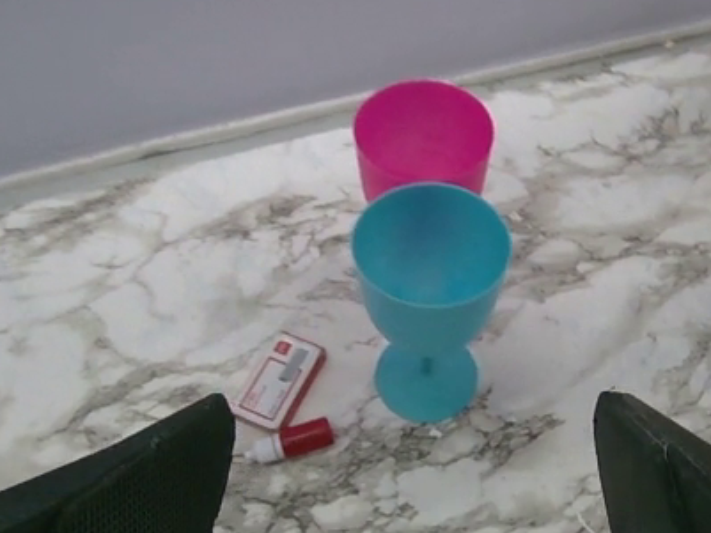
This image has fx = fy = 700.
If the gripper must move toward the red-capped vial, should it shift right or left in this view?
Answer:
Left
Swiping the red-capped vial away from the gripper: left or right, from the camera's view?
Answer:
Left
